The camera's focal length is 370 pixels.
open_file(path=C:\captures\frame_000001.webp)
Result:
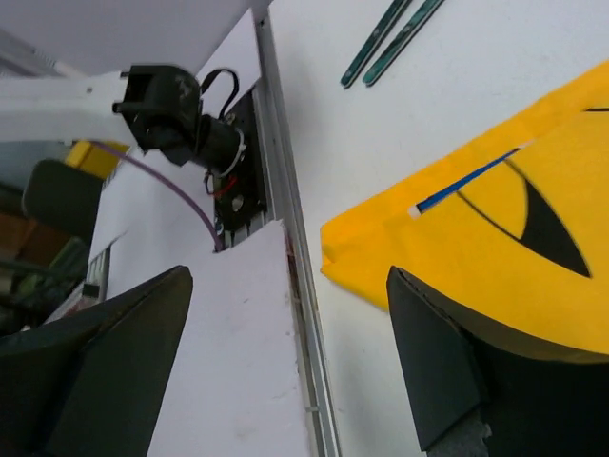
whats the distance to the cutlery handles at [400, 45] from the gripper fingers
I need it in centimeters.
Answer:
Something like 28.1 centimeters.
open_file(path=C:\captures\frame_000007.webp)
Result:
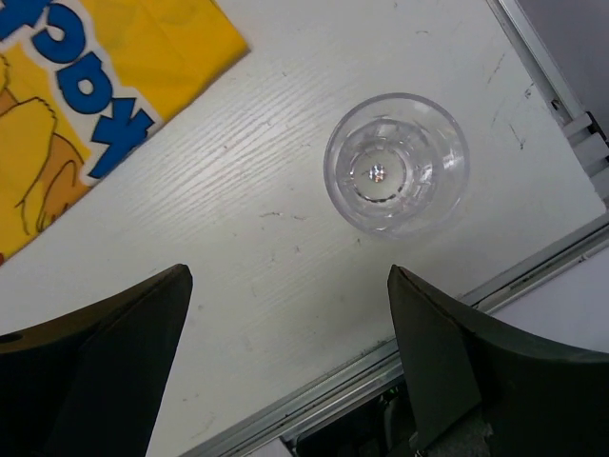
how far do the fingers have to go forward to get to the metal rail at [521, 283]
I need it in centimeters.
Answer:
The metal rail at [521, 283] is 7.8 centimeters ahead.
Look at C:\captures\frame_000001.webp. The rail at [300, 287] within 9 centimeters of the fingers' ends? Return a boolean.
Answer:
false
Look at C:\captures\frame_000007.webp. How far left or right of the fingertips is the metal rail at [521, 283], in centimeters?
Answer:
18.2 centimeters right, roughly.
